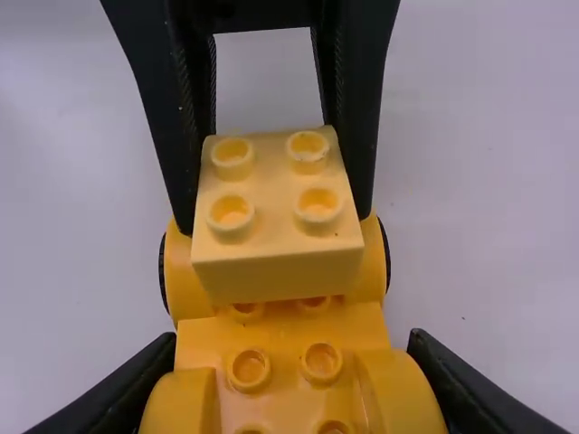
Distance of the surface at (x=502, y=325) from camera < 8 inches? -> Yes.
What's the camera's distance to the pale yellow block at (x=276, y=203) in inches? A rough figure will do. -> 3
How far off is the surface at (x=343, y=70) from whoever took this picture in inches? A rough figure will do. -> 3
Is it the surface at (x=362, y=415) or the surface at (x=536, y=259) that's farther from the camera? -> surface at (x=536, y=259)
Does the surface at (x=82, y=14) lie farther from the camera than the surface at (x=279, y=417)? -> Yes.
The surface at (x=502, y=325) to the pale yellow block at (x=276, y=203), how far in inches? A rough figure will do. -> 3
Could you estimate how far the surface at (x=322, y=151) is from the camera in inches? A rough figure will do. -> 3
